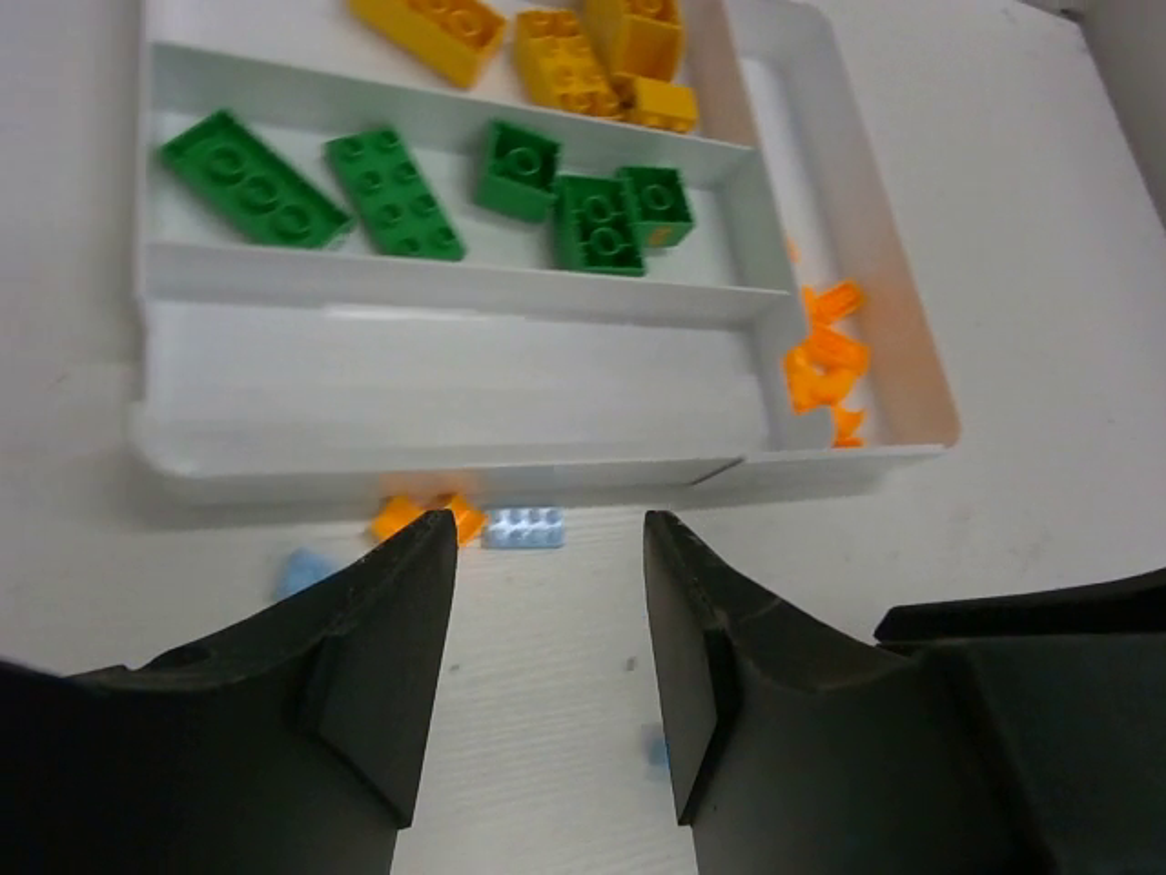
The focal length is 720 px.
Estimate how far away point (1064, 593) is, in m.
0.21
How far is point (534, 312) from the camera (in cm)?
30.3
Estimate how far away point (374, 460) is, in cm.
26.2
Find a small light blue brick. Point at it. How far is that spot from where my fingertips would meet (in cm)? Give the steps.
Where the fingertips would meet: at (559, 525), depth ≈ 14.9 cm
Small light blue brick: at (512, 527), depth ≈ 27.5 cm
Ahead = object depth - fingertip depth = 27.5 - 14.9 = 12.6 cm
Right of the fingertips ≈ -2.3 cm
Down from the fingertips ≈ 1.5 cm
Total distance = sqrt(ahead^2 + right^2 + down^2) = sqrt(12.6^2 + (-2.3)^2 + 1.5^2) = 12.9 cm
